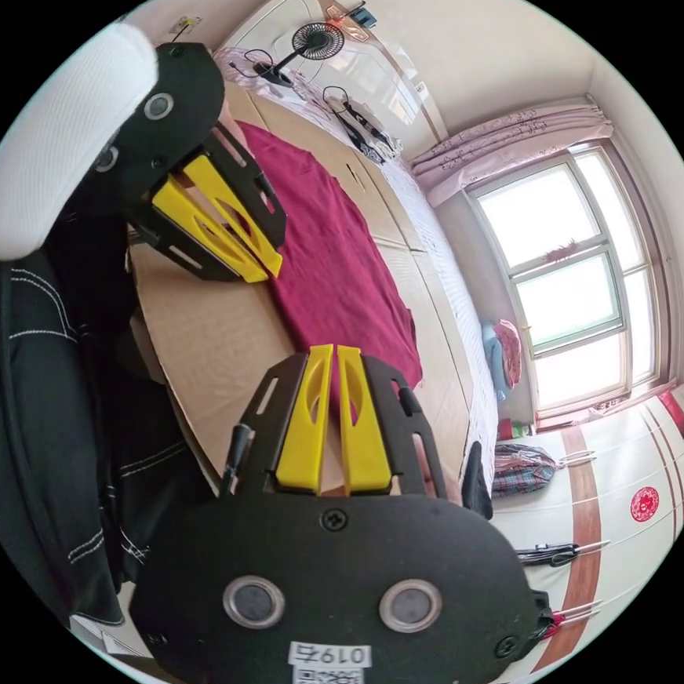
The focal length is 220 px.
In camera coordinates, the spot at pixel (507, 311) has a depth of 276cm.
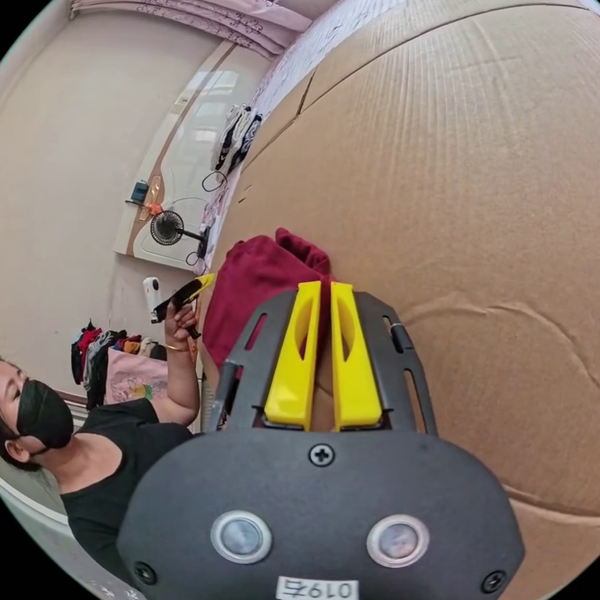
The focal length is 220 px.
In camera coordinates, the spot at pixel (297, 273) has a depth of 34cm.
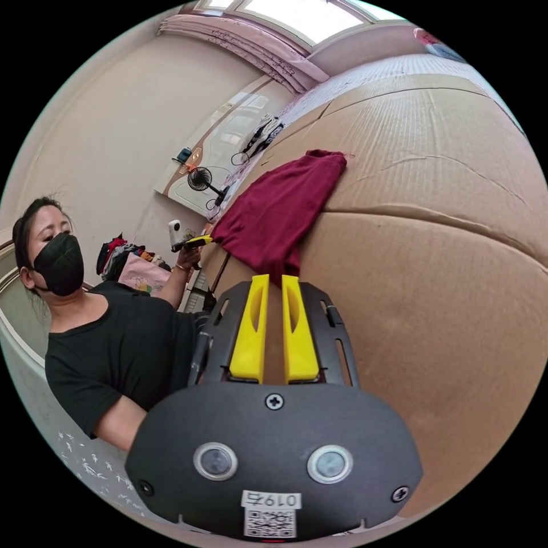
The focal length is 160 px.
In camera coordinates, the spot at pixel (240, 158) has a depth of 168cm.
